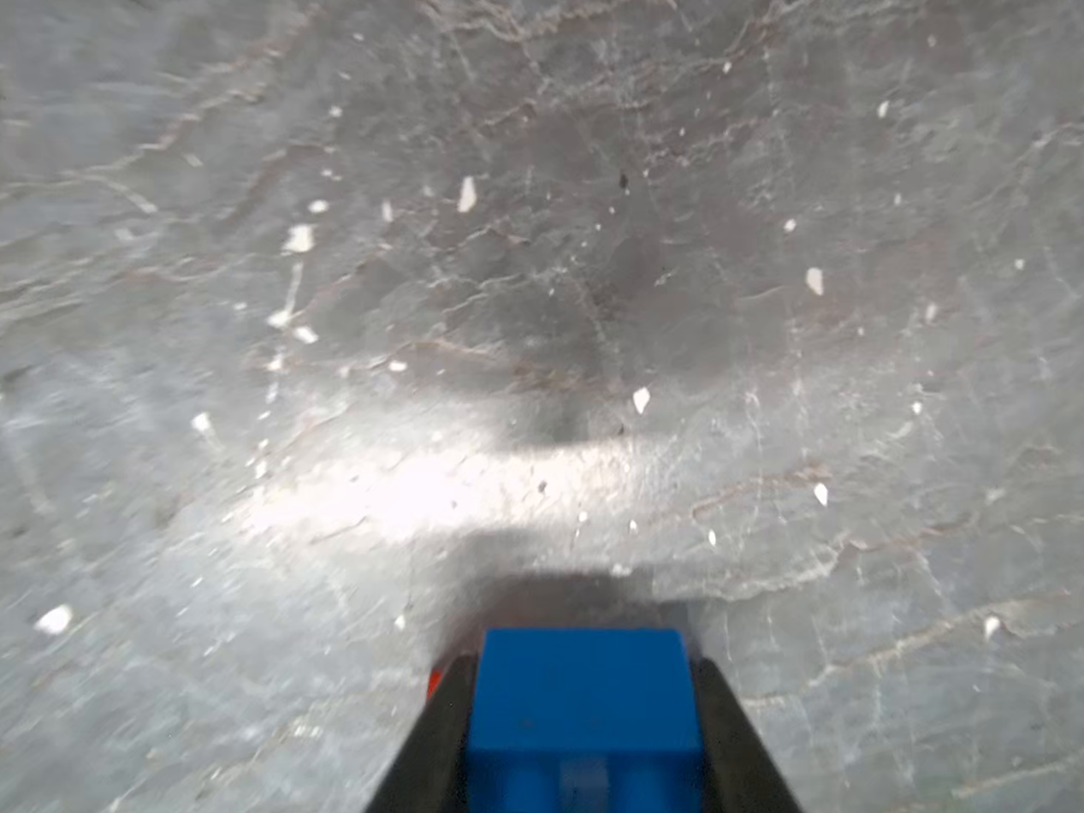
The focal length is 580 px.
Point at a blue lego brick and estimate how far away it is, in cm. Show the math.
Location: (587, 745)
Edge pixels: (466, 748), (701, 748)
Size in pixels = 701 - 466 = 235 px
Real size ≈ 2.8 cm
Depth = focal length × real size / size in pixels = 580 × 2.8 / 235 = 6.9 cm
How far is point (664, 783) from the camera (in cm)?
6.7
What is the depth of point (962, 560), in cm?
17.2
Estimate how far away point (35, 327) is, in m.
0.124
